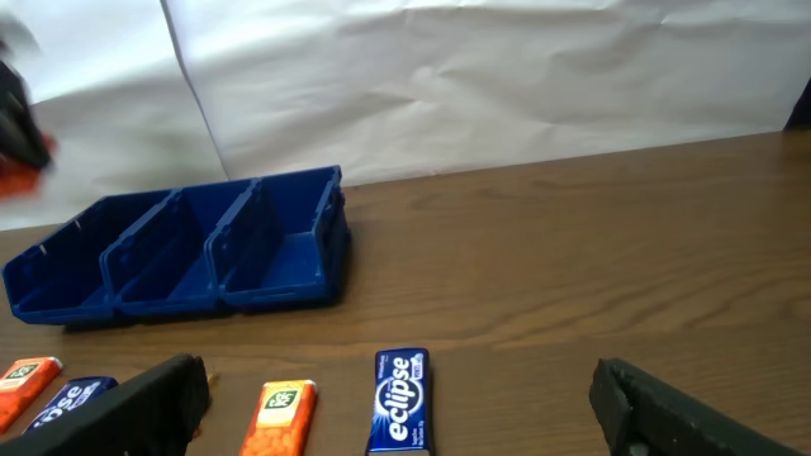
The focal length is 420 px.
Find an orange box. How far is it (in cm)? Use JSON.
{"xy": [283, 417], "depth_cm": 26.9}
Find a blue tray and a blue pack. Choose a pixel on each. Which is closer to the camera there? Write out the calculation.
Blue tray: pixel (212, 247), depth ≈ 36.1 cm
Blue pack: pixel (401, 432), depth ≈ 23.9 cm
Depths: 23.9 < 36.1
Closer: blue pack
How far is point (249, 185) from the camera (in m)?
0.485
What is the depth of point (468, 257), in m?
0.427
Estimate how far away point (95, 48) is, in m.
0.528
